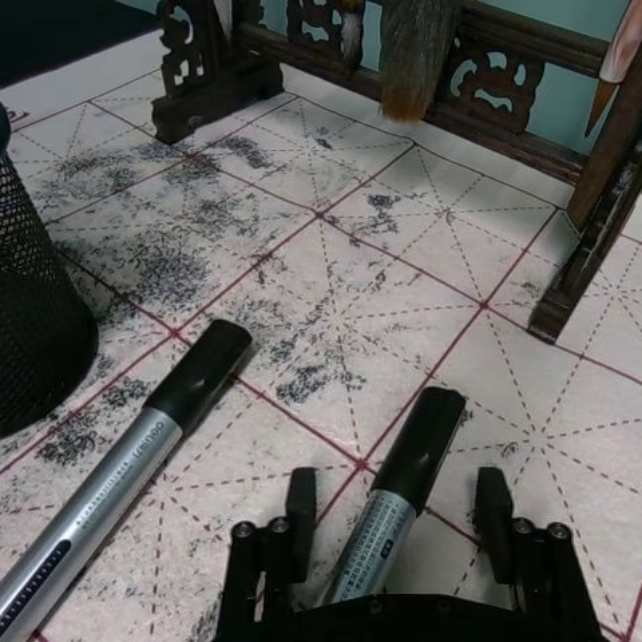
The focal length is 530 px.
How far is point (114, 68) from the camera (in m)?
0.378
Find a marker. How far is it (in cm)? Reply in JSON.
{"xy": [23, 598], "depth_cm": 14.7}
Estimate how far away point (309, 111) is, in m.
0.362
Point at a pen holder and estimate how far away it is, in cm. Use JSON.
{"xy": [20, 324], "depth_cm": 17.6}
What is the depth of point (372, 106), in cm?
37.5
